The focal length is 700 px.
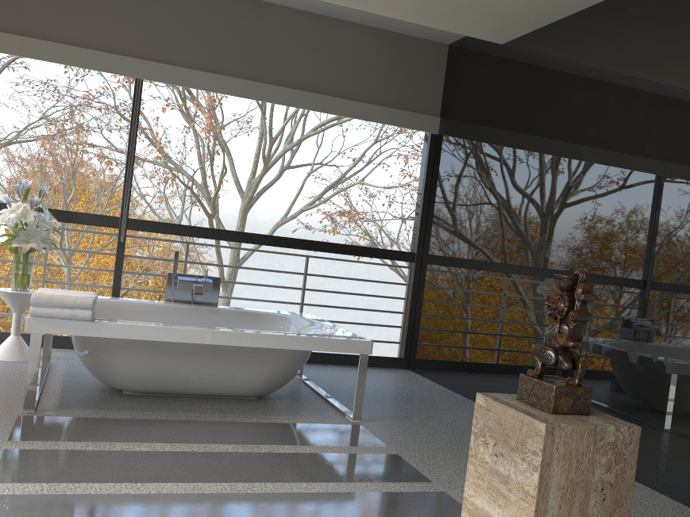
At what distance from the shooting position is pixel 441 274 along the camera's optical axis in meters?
6.07

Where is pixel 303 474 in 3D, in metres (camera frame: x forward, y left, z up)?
(3.21, 0.19, -0.99)

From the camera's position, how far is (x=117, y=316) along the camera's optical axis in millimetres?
4857

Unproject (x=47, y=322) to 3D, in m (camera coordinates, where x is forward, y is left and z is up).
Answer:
(3.69, 1.56, -0.34)

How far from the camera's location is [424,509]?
295cm

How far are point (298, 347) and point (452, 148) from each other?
276 centimetres

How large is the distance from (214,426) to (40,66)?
5103 millimetres

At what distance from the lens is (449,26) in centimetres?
527

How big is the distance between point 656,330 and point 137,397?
2994mm

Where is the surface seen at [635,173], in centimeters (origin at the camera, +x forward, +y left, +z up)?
(399, -165, 48)

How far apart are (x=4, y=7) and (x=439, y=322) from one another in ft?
13.7

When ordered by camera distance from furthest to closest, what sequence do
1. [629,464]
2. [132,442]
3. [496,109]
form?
[496,109], [132,442], [629,464]

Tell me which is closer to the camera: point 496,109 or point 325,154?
point 496,109

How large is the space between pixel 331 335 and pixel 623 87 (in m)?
2.29

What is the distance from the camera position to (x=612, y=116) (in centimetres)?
423

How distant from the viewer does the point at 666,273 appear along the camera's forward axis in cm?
370

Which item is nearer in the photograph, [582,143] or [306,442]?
[306,442]

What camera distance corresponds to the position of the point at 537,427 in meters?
1.70

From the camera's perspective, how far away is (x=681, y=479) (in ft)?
11.3

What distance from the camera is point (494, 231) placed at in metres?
5.35

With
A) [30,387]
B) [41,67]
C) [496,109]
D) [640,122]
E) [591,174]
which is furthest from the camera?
[41,67]

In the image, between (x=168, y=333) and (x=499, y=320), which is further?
(x=499, y=320)

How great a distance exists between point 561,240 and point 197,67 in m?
3.18
